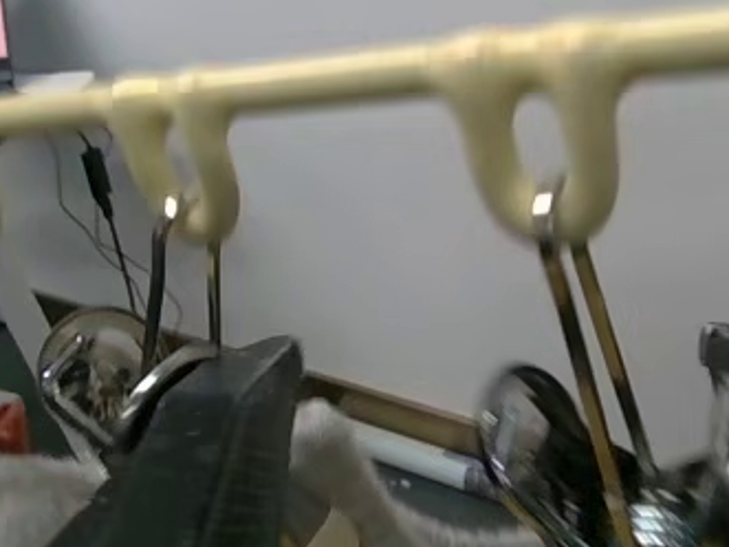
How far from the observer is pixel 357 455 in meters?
0.112

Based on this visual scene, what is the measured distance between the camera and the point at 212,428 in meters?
0.077

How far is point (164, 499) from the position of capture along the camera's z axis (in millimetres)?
70

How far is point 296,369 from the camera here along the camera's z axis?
96 millimetres

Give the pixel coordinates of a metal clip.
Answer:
[608, 521]

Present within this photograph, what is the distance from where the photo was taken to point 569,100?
88 mm

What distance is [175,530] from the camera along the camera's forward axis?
2.64 inches

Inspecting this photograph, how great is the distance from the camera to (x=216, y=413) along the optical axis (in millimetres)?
79
